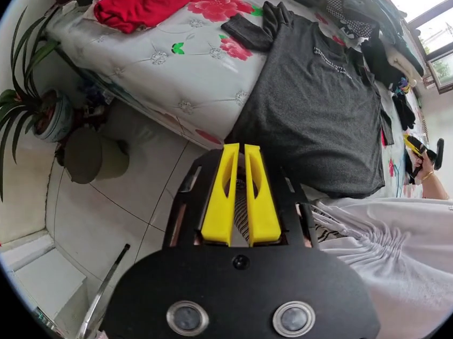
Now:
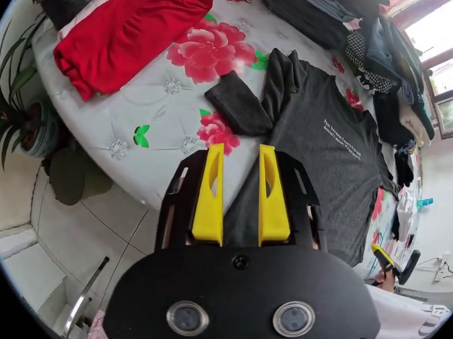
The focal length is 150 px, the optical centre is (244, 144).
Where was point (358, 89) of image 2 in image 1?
[344, 38]
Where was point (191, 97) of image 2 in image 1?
[211, 28]
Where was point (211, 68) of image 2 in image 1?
[222, 14]
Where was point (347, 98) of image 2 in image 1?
[334, 41]
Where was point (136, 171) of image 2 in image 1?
[173, 69]
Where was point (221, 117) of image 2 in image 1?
[235, 39]
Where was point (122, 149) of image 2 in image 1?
[162, 57]
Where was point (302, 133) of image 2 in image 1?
[298, 54]
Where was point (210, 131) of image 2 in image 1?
[229, 46]
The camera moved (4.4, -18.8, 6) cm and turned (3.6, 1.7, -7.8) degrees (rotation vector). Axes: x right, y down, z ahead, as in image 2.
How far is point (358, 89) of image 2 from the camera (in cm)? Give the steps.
In image 1: (344, 38)
Lens distortion: too large to triangulate
Depth ≈ 52.4 cm
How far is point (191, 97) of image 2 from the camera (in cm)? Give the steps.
In image 1: (211, 28)
Lens distortion: too large to triangulate
Depth ≈ 25.4 cm
